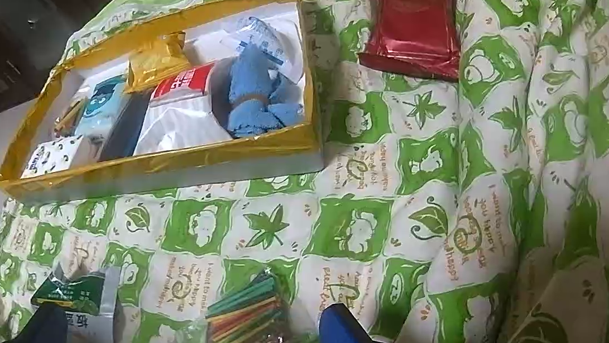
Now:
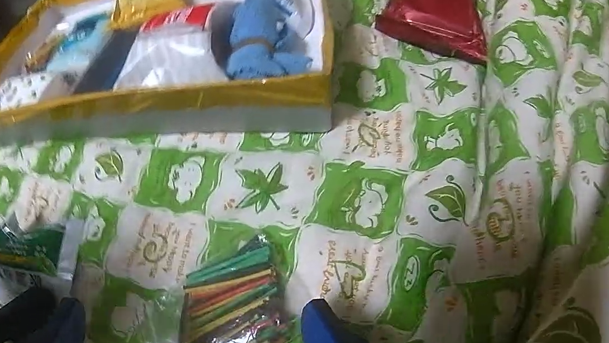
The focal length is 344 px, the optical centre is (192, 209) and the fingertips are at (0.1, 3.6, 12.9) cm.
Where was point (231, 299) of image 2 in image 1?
[244, 324]
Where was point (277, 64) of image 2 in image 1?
[271, 116]
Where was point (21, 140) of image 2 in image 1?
[59, 199]
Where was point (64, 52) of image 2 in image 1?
[88, 116]
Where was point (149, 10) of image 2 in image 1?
[159, 72]
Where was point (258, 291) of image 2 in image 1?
[265, 316]
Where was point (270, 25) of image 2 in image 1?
[263, 79]
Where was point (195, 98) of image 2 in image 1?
[202, 157]
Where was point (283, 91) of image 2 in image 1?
[275, 144]
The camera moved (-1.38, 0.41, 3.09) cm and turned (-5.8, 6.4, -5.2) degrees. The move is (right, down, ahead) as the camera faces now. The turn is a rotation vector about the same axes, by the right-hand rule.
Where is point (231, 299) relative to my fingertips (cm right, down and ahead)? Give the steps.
In image 1: (244, 324)
Lens distortion: small
With the camera's turn undone = (244, 324) rotated by (5.8, -6.4, 5.2) degrees = (196, 288)
Shift in x = 196 - 231 = -35 px
Pixels from centre = 196 - 192 = 4 px
Depth = (focal length * move right - pixels from centre * move ahead) / shift = (344 * (-1.38) - 4 * 3.09) / (-35) = (-474.72 - 12.36) / (-35) = -487.08 / (-35) = 13.9 cm
Right of the camera ≈ 1.6 cm
Down from the camera ≈ 3.8 cm
Offset = (right, down, depth) - fingertips = (1.6, 3.8, 13.9) - (0.1, 3.6, 12.9) = (1.5, 0.2, 1.0) cm
Would closing now pinch that exact spot? maybe
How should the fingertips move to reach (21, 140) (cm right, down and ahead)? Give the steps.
In image 1: (59, 199)
Lens distortion: too large to triangulate
Depth by eye ≈ 23.9 cm
Right of the camera ≈ -13.3 cm
Down from the camera ≈ -5.3 cm
Offset = (right, down, depth) - fingertips = (-13.3, -5.3, 23.9) - (0.1, 3.6, 12.9) = (-13.4, -8.9, 11.0) cm
Would closing now pinch that exact spot? no
